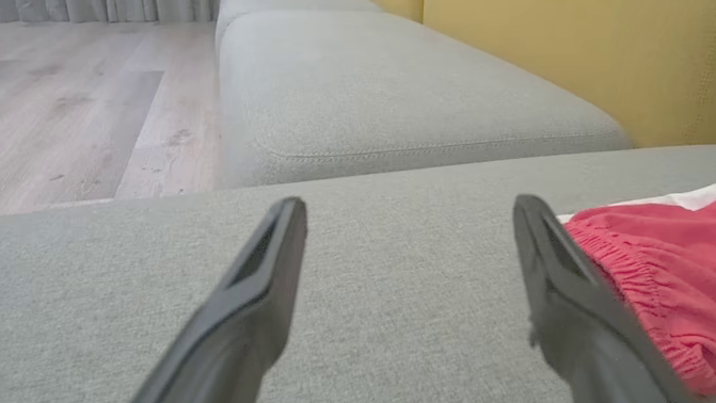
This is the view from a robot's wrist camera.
Checking: how far is the point at <406, 287> from my camera right now?

The depth is 12 inches.

When you look at this picture and think about how far things are from the camera, which would you say is nearer, the point at <400, 164> or the point at <526, 85>?

It's the point at <400, 164>.

I'm trying to figure out if the point at <467, 52> or the point at <8, 383> is closer to the camera. Which?

Closer: the point at <8, 383>

